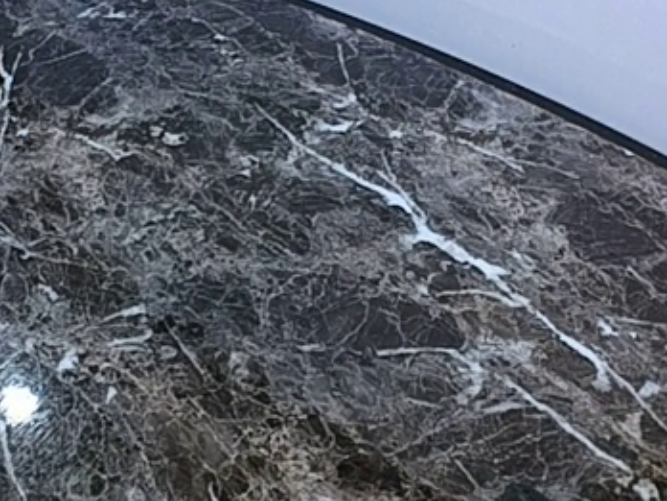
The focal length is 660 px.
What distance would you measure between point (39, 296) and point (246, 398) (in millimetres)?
131

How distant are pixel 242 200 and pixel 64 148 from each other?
0.129 metres

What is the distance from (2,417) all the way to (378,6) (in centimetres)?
39.9

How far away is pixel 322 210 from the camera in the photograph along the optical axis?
384mm

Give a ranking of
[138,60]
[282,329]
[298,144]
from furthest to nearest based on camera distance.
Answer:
[138,60]
[298,144]
[282,329]

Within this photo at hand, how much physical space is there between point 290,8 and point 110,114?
0.567 ft

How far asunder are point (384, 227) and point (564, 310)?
0.373 feet

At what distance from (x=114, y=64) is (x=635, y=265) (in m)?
0.384

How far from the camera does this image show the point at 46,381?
311 mm

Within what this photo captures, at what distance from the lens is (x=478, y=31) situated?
0.464 meters

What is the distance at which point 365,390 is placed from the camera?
0.321 meters

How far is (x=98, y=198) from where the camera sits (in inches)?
14.97

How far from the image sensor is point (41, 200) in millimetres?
378

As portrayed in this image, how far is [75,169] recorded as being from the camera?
0.393m

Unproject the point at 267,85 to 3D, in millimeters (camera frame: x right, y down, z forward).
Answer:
(-45, -114, 444)

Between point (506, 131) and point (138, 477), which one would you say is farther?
point (506, 131)

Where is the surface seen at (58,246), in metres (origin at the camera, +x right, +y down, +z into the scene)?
(-0.159, -0.001, 0.359)

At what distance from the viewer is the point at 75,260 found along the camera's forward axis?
35.4cm

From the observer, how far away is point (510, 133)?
0.427m

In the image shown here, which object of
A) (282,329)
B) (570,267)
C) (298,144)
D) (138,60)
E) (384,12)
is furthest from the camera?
(384,12)

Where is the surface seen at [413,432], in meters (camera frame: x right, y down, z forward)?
(0.040, 0.087, 0.310)

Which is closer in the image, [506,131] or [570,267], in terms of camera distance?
[570,267]

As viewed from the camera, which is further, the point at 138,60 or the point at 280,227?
the point at 138,60
